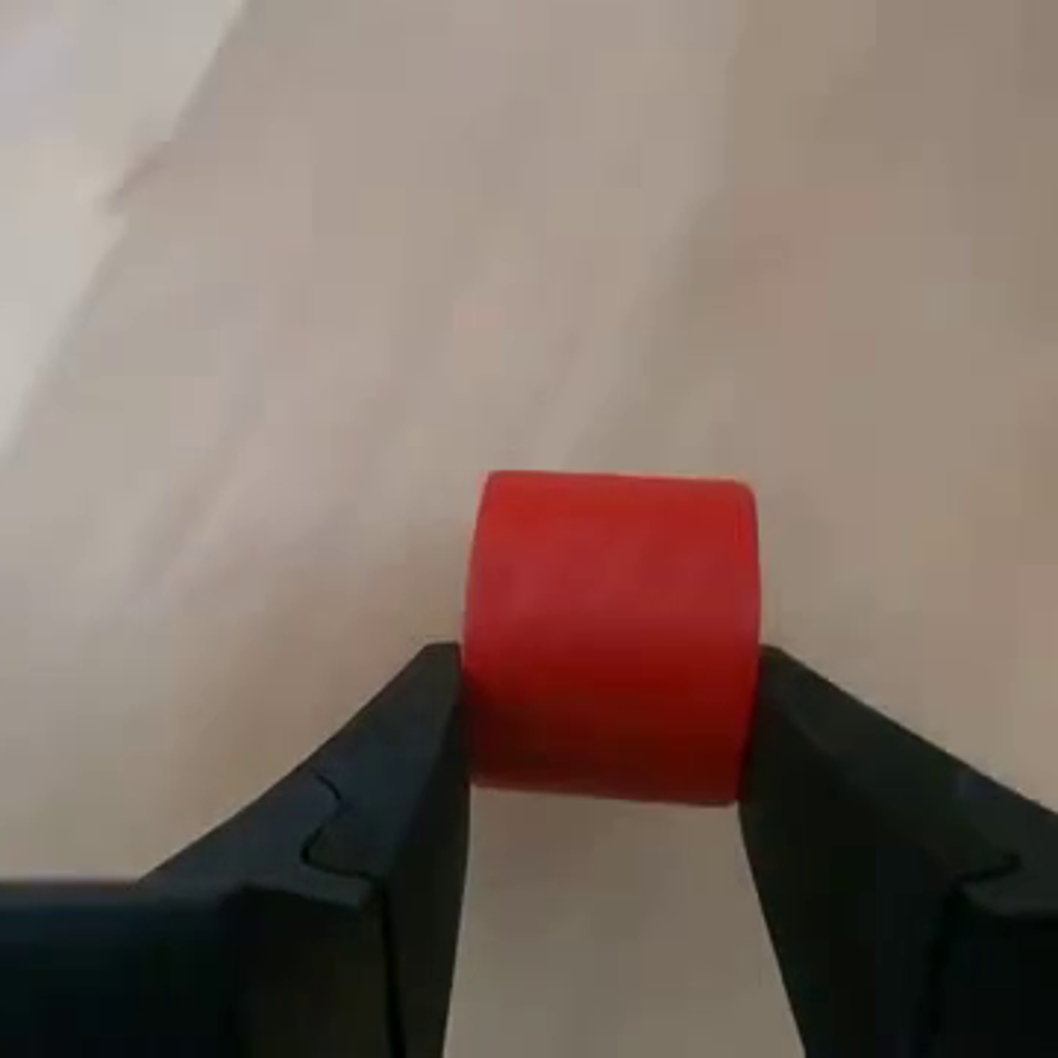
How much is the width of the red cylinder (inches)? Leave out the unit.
1.1

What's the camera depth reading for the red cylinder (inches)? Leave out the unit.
3.7

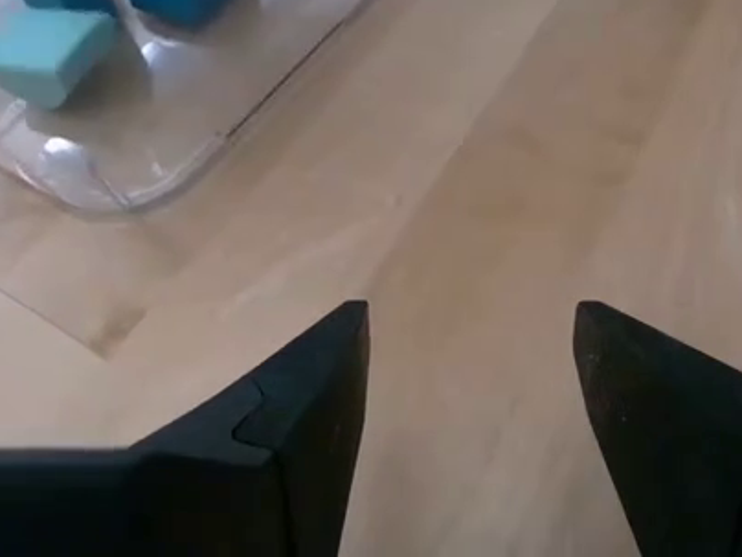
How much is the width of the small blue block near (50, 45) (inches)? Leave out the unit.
1.3

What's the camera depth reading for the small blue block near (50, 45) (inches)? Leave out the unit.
7.5

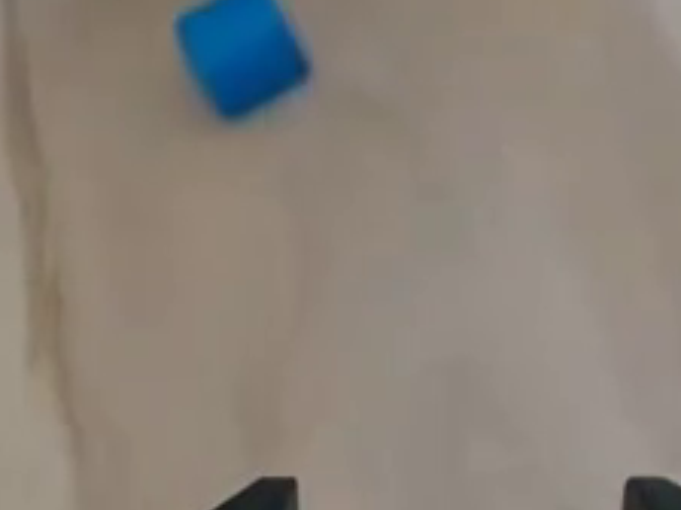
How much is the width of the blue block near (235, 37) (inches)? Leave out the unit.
1.2

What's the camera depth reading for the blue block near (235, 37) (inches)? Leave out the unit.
11.2

